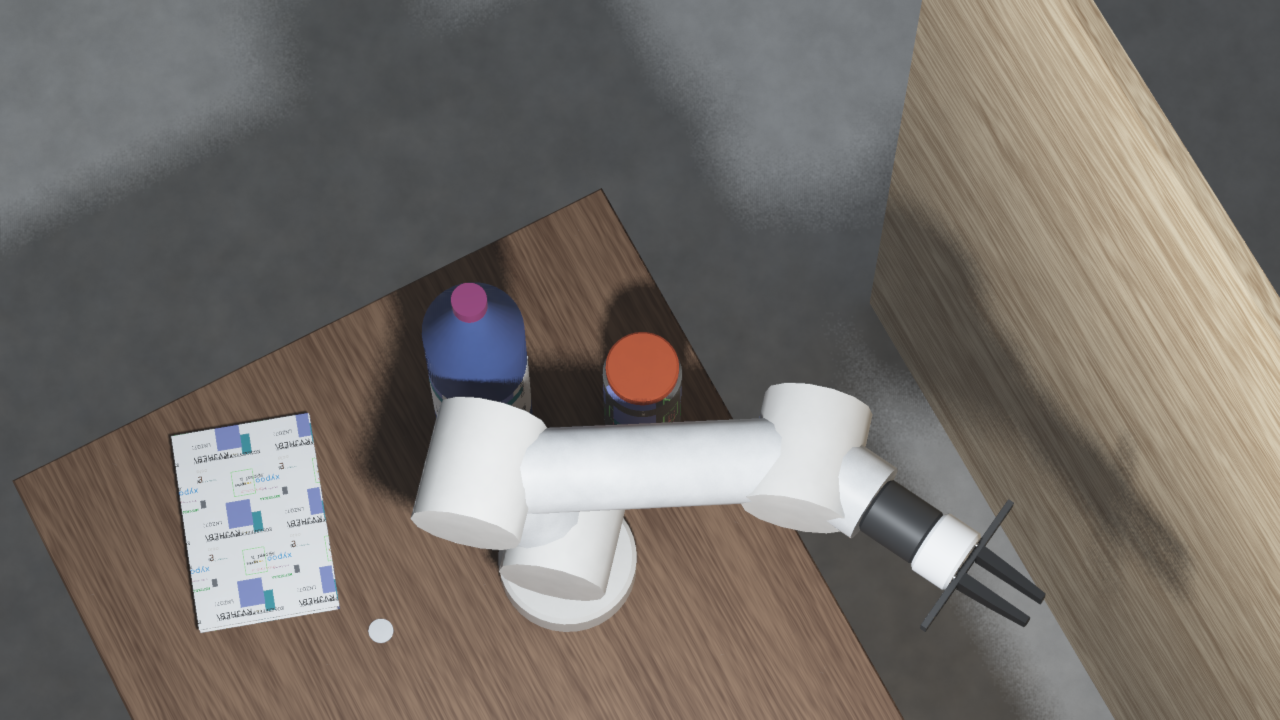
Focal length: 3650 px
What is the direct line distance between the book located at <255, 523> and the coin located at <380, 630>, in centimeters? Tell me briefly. About 15 cm.
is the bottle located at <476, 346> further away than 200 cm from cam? Yes.
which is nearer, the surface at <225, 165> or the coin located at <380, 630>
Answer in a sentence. The coin located at <380, 630> is closer to the camera.
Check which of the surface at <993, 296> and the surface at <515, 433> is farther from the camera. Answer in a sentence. The surface at <993, 296> is further.
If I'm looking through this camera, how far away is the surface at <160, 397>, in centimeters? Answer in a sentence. The camera is 419 cm from the surface at <160, 397>.
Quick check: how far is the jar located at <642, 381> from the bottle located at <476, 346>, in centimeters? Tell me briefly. Looks like 18 cm.
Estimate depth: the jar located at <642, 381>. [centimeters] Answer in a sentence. It's 319 cm away.
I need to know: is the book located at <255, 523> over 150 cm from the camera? Yes.
